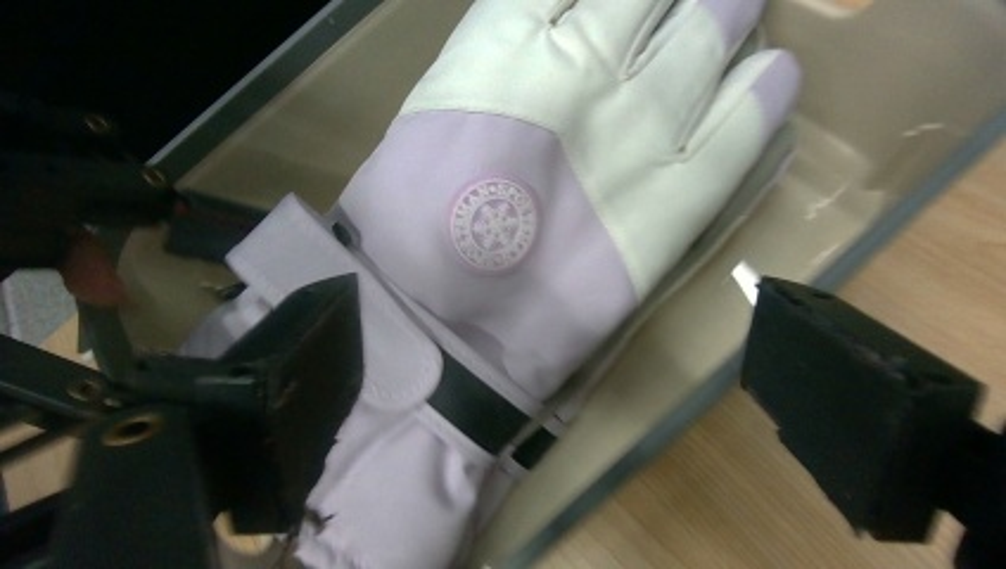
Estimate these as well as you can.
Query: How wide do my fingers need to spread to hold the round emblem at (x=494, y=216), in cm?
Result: The round emblem at (x=494, y=216): about 2.7 cm.
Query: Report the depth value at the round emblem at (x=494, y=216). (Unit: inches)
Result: About 6.3 in.
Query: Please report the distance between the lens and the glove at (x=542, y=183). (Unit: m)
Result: The camera is 0.165 m from the glove at (x=542, y=183).
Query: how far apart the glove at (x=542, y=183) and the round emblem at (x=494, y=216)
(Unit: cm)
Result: About 1.9 cm, straight-line.
